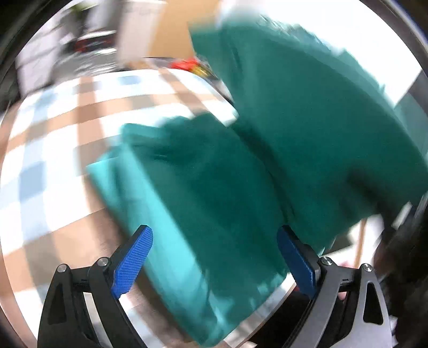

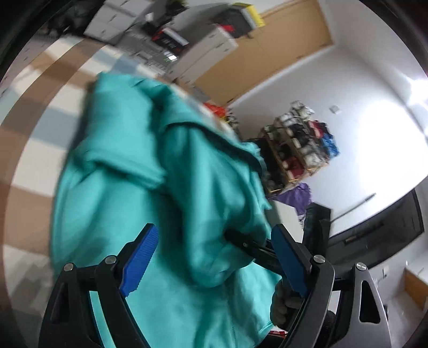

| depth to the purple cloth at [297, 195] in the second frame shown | 46.2 in |
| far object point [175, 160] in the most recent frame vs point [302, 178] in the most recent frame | Point [302, 178] in the most recent frame |
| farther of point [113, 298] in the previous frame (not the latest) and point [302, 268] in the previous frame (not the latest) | Point [302, 268] in the previous frame (not the latest) |
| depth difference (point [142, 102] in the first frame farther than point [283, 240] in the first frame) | 7.0 in |
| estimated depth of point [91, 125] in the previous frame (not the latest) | 7.8 in |
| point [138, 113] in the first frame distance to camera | 10.1 in |
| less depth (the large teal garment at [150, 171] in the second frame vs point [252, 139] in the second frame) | The large teal garment at [150, 171] in the second frame |
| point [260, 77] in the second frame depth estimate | 68.0 in |
